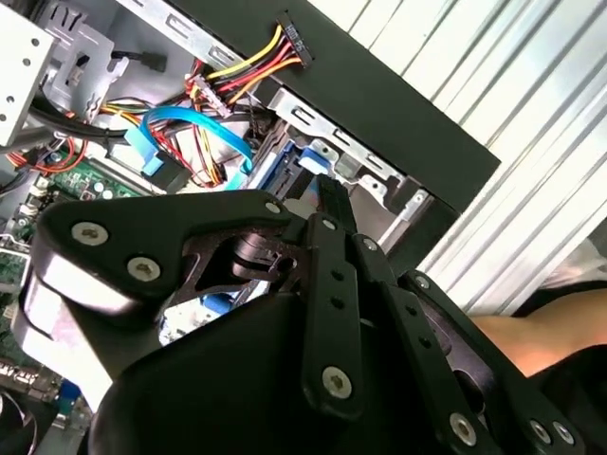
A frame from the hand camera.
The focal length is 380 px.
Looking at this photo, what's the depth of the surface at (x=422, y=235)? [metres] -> 0.212m
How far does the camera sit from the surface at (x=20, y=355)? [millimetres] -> 389mm
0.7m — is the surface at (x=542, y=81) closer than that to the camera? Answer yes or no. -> Yes
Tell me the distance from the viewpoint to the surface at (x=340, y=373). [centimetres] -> 6.7cm
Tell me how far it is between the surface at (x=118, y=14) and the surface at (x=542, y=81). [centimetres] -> 39.3cm
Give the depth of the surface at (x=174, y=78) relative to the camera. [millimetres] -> 326mm
